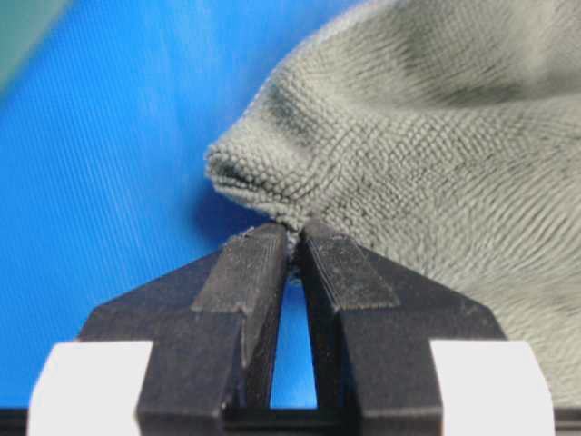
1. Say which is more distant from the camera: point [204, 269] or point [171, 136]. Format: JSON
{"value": "point [171, 136]"}
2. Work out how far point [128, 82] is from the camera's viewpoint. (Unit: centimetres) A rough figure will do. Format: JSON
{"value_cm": 16}
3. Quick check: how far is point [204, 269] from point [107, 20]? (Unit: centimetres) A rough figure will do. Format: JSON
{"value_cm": 9}
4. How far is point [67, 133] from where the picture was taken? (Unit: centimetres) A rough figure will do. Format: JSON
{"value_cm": 16}
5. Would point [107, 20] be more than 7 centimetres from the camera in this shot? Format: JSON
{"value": true}
